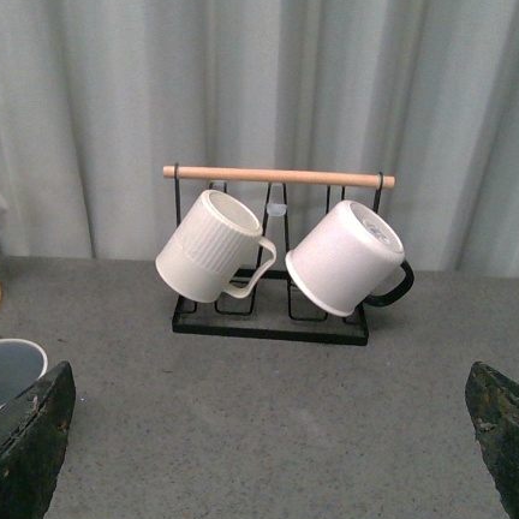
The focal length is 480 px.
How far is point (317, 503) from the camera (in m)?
0.374
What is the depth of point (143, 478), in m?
0.393
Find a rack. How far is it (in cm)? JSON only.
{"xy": [257, 316], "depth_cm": 57.9}
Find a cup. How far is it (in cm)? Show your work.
Location: (216, 237)
Edge pixels: (185, 297), (250, 210)
Apparent size = sqrt((250 - 185)**2 + (297 - 210)**2) = 109 px
Actual size ~ 11.4 cm
Distance = focal length * actual size / apparent size = 480 * 11.4 / 109 = 50.2 cm
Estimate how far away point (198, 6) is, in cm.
54.8
